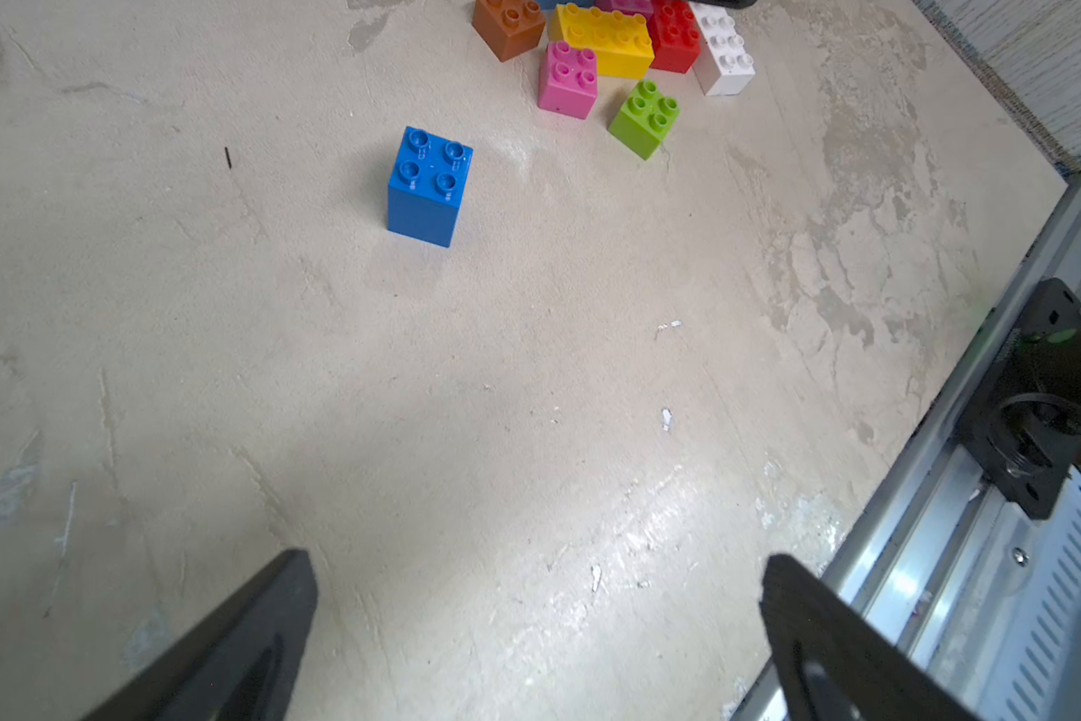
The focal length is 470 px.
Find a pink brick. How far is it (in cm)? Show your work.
Position in the image: (566, 89)
Endpoints: (561, 113), (577, 49)
Apparent span = sqrt((577 - 561)^2 + (113 - 49)^2) = 66 px
True span ≈ 3.8 cm
Distance = focal length * true span / apparent span = 470 * 3.8 / 66 = 27.1 cm
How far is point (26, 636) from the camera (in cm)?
15.1
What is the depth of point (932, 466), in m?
0.29
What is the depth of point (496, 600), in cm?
19.3
